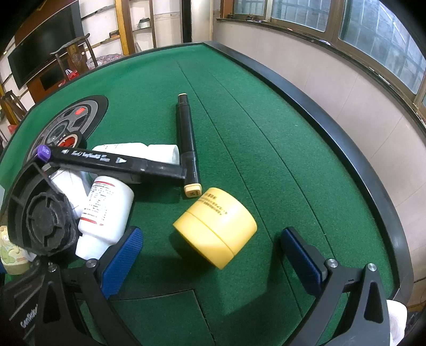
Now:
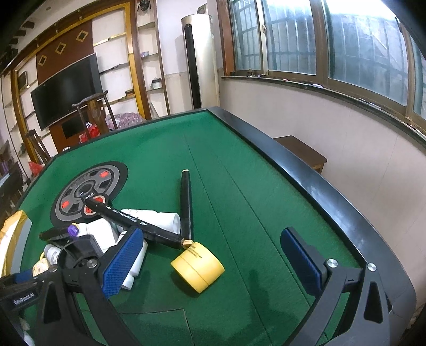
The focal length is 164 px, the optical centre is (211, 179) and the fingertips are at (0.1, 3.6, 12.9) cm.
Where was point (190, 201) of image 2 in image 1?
[192, 129]
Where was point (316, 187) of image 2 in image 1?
[338, 135]
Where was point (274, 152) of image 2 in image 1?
[288, 89]
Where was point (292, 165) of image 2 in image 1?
[310, 106]
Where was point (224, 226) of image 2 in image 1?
[239, 164]
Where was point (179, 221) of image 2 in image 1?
[177, 154]
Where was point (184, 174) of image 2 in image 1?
[181, 98]
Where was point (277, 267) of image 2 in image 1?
[310, 225]
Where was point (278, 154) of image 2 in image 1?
[292, 92]
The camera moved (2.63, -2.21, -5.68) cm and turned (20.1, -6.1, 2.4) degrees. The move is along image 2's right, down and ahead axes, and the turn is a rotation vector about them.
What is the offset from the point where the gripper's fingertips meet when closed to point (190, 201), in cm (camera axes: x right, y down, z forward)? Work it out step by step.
Match in image 1: (192, 129)
Lens distortion: small
Without the rotation = (192, 129) rotated by (-20.1, 6.1, -2.4) degrees = (209, 189)
Disparity in x = 209 - 190 = 19 px
Pixels from centre = 209 - 211 = -2 px
Depth = (focal length · move right - pixels from centre · move ahead) / disparity = (164 · 2.63 - (-2) · (-5.68)) / 19 = (431.32 - 11.36) / 19 = 419.96 / 19 = 22.1 cm
Right of the camera = (x - centre x) · depth / focal length = (190 - 211) · 22.1 / 164 = -2.8 cm
Down from the camera = (y - centre y) · depth / focal length = (201 - 179) · 22.1 / 164 = 3.0 cm
From the fingertips = (right, down, depth) - fingertips = (-2.8, 3.0, 22.1) - (0.1, 3.6, 12.9) = (-2.9, -0.6, 9.2) cm
Would closing now pinch that exact spot? no
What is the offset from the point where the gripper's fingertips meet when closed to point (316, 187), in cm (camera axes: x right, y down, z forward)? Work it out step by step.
Match in image 1: (338, 135)
Lens distortion: too large to triangulate
Depth ≈ 22.0 cm
Right of the camera ≈ 16.4 cm
Down from the camera ≈ 1.2 cm
From the fingertips = (right, down, depth) - fingertips = (16.4, 1.2, 22.0) - (0.1, 3.6, 12.9) = (16.3, -2.4, 9.1) cm
Would closing now pinch that exact spot? no
